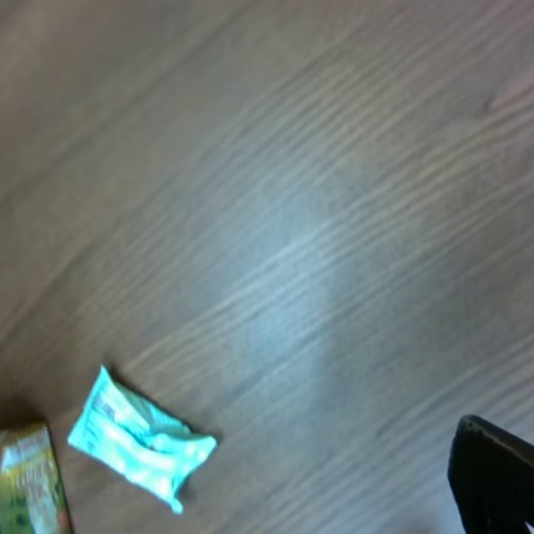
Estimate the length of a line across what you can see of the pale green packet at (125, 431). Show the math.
Physical span ≈ 11.4 cm
Endpoints: (85, 405), (190, 472)
Span in the image = sqrt((190 - 85)^2 + (472 - 405)^2) = 125 px
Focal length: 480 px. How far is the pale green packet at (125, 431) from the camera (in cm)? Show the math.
Distance = focal length * physical span / span in the image = 480 * 11.4 / 125 = 43.8 cm
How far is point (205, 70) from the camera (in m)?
0.447
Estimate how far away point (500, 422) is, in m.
0.370
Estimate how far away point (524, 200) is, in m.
0.372
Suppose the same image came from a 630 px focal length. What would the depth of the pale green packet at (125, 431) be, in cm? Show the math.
Distance = focal length * physical span / span in the image = 630 * 11.4 / 125 = 57.5 cm
